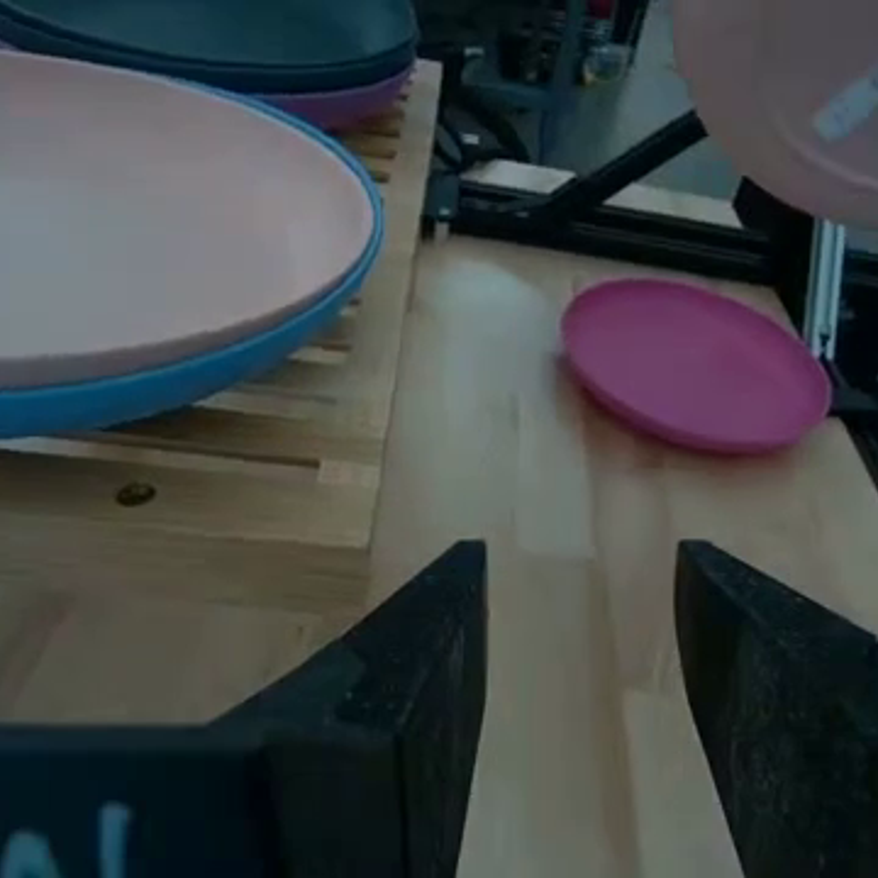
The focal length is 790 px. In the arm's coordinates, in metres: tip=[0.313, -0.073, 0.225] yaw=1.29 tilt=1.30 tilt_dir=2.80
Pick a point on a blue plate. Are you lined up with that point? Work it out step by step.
Blue plate: at (113, 401)
Where the gripper would land if lowered straight down: below the image
Gap right in the image ~ -0.090 m
Gap up in the image ~ 0.054 m
Image right, in the arm's axes = (cos(yaw), sin(yaw)) = (cos(1.29), sin(1.29)) = (0.277, 0.961)
Image up, in the arm's axes = (-sin(yaw), cos(yaw)) = (-0.961, 0.277)
Move = gap right * image right + gap up * image up = -0.090 * (0.277, 0.961) + 0.054 * (-0.961, 0.277) = (-0.077, -0.072) m
New position = tip + move = (0.313, -0.073) + (-0.077, -0.072) = (0.236, -0.145) m
Distance to move = sqrt((-0.077)**2 + (-0.072)**2) = 0.105 m
Lined up (within 0.02 m)? 0.105 >= 0.02, so no
